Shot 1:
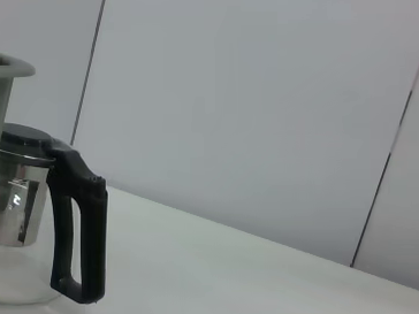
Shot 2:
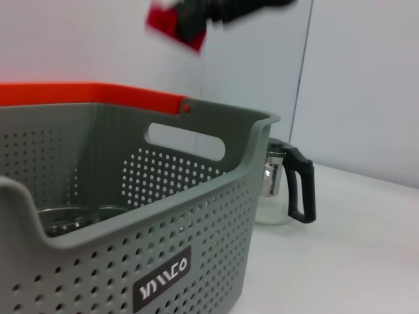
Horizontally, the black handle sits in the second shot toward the right.
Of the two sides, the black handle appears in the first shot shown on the left.
